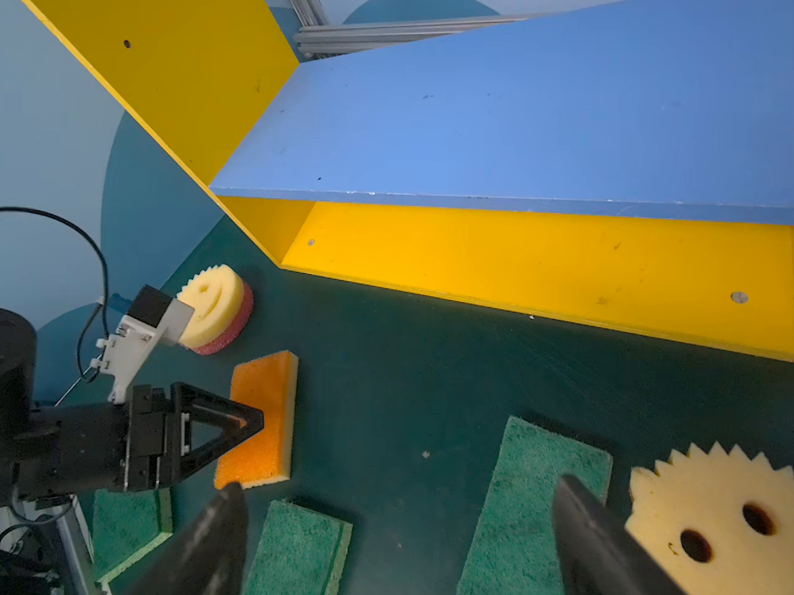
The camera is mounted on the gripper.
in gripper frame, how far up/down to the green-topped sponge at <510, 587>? 18.9 centimetres down
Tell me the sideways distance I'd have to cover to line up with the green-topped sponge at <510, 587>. 7.4 centimetres to the right
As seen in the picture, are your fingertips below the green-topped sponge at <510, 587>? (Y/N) N
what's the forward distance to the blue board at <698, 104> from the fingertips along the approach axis 19.0 centimetres
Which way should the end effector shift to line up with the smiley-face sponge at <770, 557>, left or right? right
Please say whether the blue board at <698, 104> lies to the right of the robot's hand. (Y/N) Y
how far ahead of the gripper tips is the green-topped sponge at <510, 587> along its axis 7.6 centimetres
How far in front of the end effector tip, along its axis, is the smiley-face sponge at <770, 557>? 5.6 centimetres
